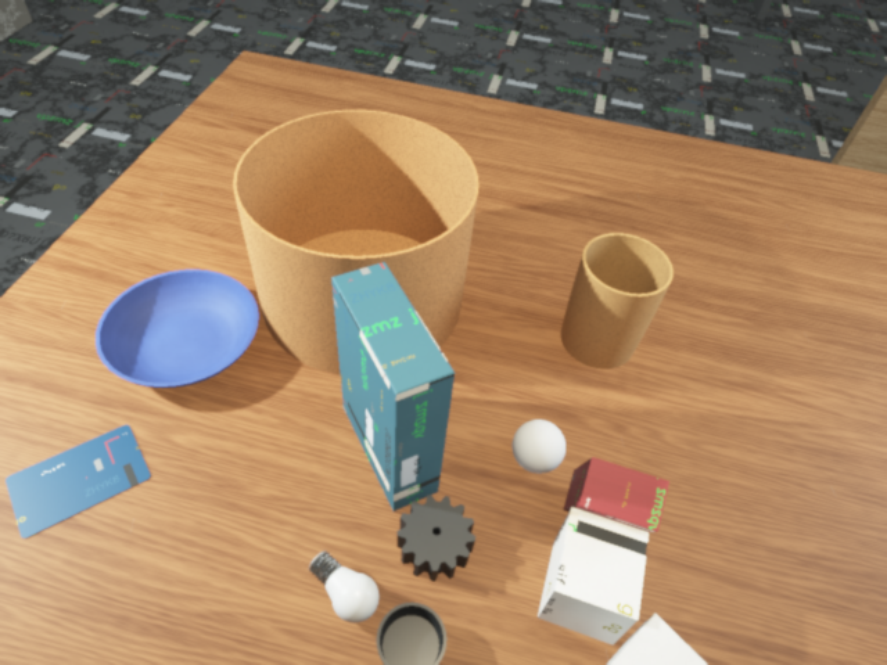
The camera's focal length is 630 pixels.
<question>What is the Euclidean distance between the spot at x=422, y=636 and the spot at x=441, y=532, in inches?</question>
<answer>2.5 inches</answer>
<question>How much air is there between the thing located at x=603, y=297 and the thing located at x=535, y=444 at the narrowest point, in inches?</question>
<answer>3.5 inches</answer>
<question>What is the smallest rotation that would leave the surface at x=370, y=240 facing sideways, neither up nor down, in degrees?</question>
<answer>90 degrees</answer>
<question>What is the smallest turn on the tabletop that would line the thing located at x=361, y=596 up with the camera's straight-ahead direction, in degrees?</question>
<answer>54 degrees</answer>
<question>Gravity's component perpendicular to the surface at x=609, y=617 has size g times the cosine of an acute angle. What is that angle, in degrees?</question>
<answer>89 degrees</answer>
